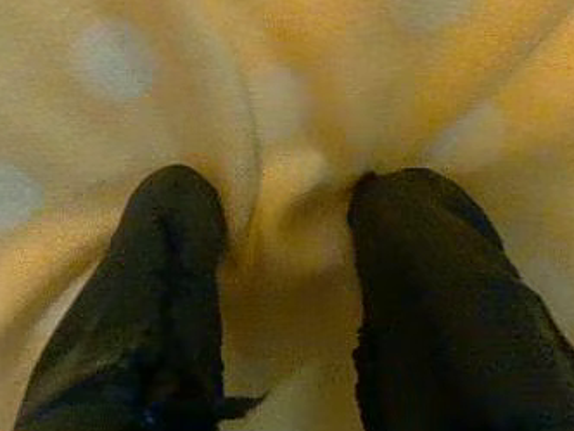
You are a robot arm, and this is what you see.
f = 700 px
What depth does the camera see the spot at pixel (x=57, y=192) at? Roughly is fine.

10 cm

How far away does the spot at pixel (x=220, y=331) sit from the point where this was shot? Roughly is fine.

8 cm

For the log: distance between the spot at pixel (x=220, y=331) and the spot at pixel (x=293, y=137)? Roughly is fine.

3 cm

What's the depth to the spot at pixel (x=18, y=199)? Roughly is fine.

10 cm

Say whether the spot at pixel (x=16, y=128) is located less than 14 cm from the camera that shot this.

Yes

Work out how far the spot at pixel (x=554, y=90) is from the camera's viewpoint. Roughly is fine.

9 cm

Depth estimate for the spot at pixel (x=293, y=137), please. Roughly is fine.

9 cm

